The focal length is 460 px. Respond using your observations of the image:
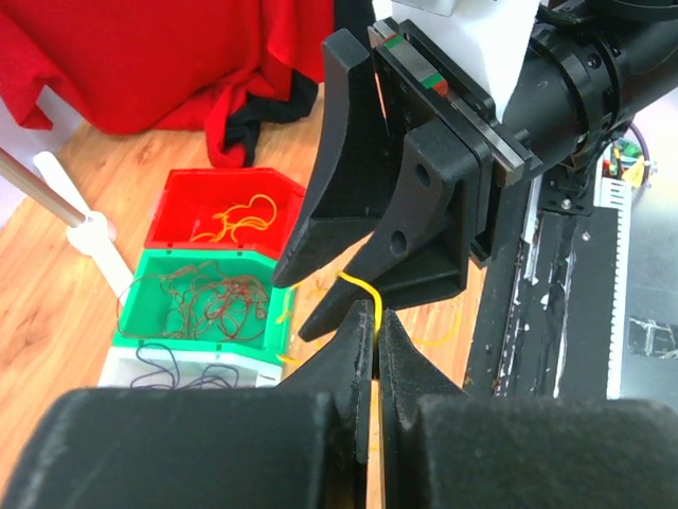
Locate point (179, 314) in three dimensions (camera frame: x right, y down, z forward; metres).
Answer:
(-0.201, 0.076, 0.596)

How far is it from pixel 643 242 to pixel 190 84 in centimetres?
65.9

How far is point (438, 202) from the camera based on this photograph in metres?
0.14

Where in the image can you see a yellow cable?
(360, 284)

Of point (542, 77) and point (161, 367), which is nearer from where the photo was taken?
point (542, 77)

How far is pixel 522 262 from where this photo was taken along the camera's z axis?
22.39 inches

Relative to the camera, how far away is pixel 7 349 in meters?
0.62

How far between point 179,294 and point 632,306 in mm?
557

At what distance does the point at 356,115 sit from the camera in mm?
164

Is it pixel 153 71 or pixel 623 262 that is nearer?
pixel 623 262

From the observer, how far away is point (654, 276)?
528 mm

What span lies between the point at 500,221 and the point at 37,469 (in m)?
0.16

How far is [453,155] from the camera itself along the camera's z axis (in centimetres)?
12.8

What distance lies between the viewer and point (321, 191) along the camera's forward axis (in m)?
0.19

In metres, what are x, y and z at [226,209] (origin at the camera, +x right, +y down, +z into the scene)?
(-0.158, -0.064, 0.665)

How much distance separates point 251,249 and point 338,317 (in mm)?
363

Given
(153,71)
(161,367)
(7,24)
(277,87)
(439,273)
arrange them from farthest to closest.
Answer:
1. (277,87)
2. (153,71)
3. (7,24)
4. (161,367)
5. (439,273)

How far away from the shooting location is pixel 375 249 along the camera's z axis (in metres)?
0.17
